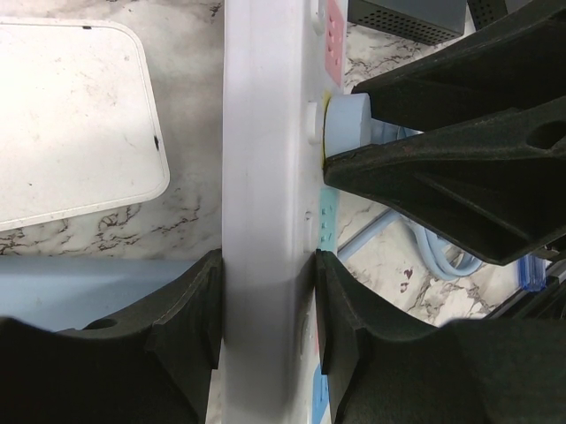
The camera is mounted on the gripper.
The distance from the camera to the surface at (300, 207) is 12.1 centimetres.
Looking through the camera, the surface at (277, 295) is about 12.2 centimetres away.
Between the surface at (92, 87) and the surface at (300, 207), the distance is 9.0 centimetres.
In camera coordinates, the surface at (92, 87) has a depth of 12.8 centimetres.
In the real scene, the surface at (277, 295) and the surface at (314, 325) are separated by 3.6 centimetres, point to point.
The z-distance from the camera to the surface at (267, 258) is 12.2 centimetres.
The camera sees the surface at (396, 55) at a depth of 23.5 centimetres.
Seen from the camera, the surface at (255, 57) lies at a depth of 11.7 centimetres.
